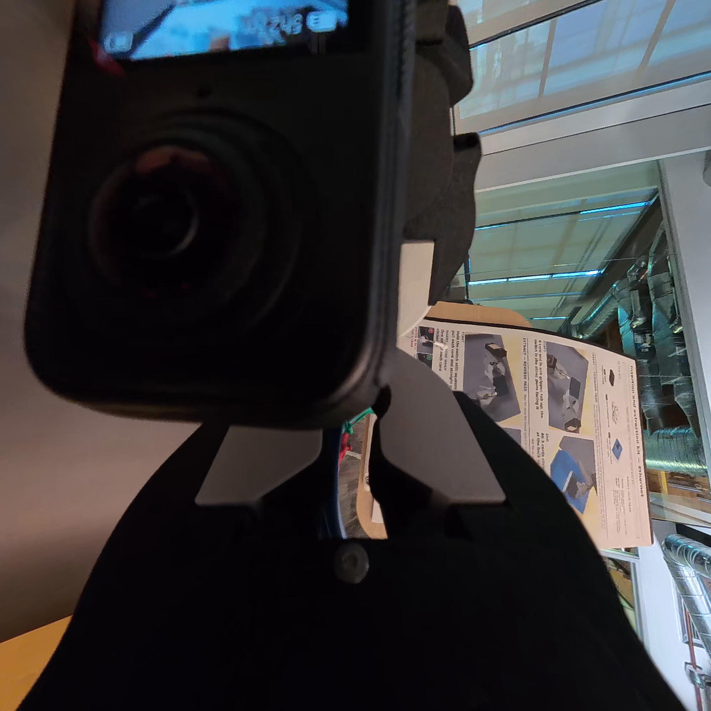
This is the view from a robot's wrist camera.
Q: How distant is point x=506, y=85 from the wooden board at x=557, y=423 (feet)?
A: Around 10.7 feet, point to point.
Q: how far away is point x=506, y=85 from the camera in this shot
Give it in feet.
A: 8.1 feet.
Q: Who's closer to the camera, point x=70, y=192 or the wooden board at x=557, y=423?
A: Closer: point x=70, y=192
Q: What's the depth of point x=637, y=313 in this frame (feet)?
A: Looks like 11.3 feet.
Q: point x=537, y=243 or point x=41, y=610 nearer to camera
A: It looks like point x=41, y=610 is nearer.
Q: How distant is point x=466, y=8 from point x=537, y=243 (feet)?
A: roughly 10.0 feet
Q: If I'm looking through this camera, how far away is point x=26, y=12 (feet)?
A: I'd say 0.6 feet.
